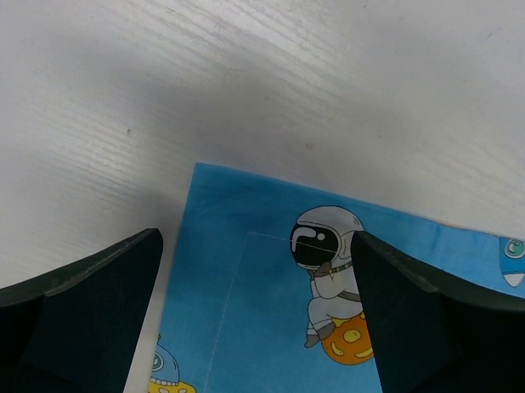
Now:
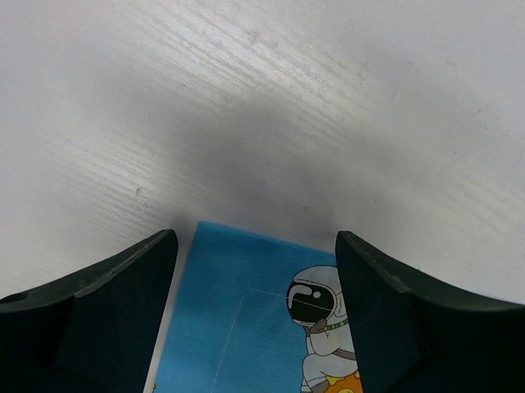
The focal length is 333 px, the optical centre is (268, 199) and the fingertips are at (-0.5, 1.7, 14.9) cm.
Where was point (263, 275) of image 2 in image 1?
[265, 217]
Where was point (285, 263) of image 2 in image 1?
[289, 204]
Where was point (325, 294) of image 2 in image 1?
[330, 235]
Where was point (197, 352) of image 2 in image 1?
[200, 301]
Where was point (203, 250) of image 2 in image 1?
[201, 193]
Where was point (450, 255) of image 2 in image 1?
[456, 192]
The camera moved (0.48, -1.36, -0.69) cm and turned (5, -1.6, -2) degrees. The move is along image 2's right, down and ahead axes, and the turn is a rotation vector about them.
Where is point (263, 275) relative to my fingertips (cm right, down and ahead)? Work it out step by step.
Same point in image 1: (265, 217)
Lens distortion: small
With the camera's turn undone = (265, 217) rotated by (-5, 1.6, 2) degrees = (273, 246)
Parallax in y = 246 − 275 = -29 px
Pixels from centre = 246 − 199 = 47 px
Depth = (focal length × move down − pixels from centre × move ahead) ÷ parallax = (333 × (-1.36) − 47 × (-0.69)) ÷ (-29) = (-452.88 − (-32.43)) ÷ (-29) = -420.45 ÷ (-29) = 14.5 cm
Right of the camera = (x − centre x) × depth ÷ focal length = (263 − 268) × 14.5 ÷ 333 = -0.2 cm
Down from the camera = (y − centre y) × depth ÷ focal length = (275 − 199) × 14.5 ÷ 333 = 3.3 cm
From the fingertips = (right, down, depth) − fingertips = (-0.2, 3.3, 14.5) − (-0.5, 1.7, 14.9) = (0.3, 1.6, -0.4) cm
Is that point where the fingertips would close? yes
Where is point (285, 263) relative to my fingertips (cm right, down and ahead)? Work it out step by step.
Same point in image 1: (289, 204)
Lens distortion: small
With the camera's turn undone = (289, 204) rotated by (-5, 1.6, 2) degrees = (298, 234)
Parallax in y = 234 − 263 = -29 px
Pixels from centre = 234 − 199 = 35 px
Depth = (focal length × move down − pixels from centre × move ahead) ÷ parallax = (333 × (-1.36) − 35 × (-0.69)) ÷ (-29) = (-452.88 − (-24.15)) ÷ (-29) = -428.73 ÷ (-29) = 14.8 cm
Right of the camera = (x − centre x) × depth ÷ focal length = (285 − 268) × 14.8 ÷ 333 = 0.8 cm
Down from the camera = (y − centre y) × depth ÷ focal length = (263 − 199) × 14.8 ÷ 333 = 2.8 cm
From the fingertips = (right, down, depth) − fingertips = (0.8, 2.8, 14.8) − (-0.5, 1.7, 14.9) = (1.3, 1.1, -0.1) cm
Is that point where the fingertips would close? yes
